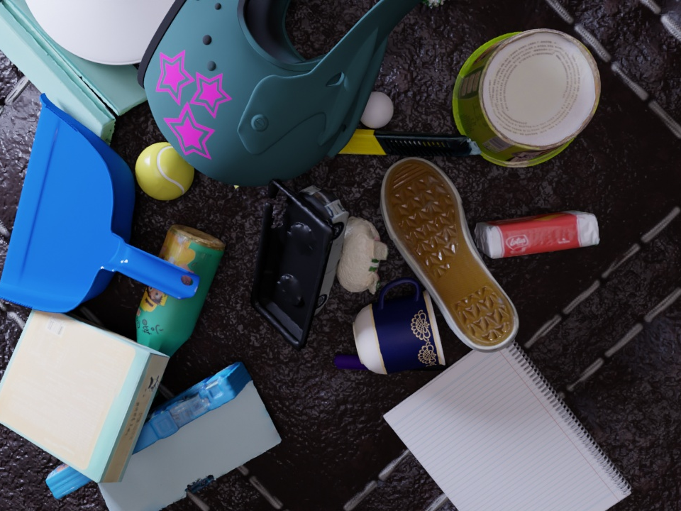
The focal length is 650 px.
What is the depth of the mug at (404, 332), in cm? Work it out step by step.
Edge pixels: (396, 279), (414, 370)
Real size parallel to the image plane ≈ 10.2 cm
Apparent size = √((414 − 396)² + (370 − 279)²) = 93 px
Distance = focal length × real size ÷ apparent size = 650 × 10.2 ÷ 93 = 71.3 cm
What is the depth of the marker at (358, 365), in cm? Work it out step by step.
Edge pixels: (333, 360), (443, 368)
Real size parallel to the image plane ≈ 13.1 cm
Apparent size = √((443 − 333)² + (368 − 360)²) = 110 px
Distance = focal length × real size ÷ apparent size = 650 × 13.1 ÷ 110 = 77.4 cm
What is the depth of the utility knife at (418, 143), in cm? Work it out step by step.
Edge pixels: (346, 144), (478, 148)
Real size parallel to the image plane ≈ 14.7 cm
Apparent size = √((478 − 346)² + (148 − 144)²) = 132 px
Distance = focal length × real size ÷ apparent size = 650 × 14.7 ÷ 132 = 72.4 cm
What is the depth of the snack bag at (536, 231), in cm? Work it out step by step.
Edge pixels: (475, 241), (598, 225)
Real size parallel to the image plane ≈ 13.5 cm
Apparent size = √((598 − 475)² + (241 − 225)²) = 124 px
Distance = focal length × real size ÷ apparent size = 650 × 13.5 ÷ 124 = 70.8 cm
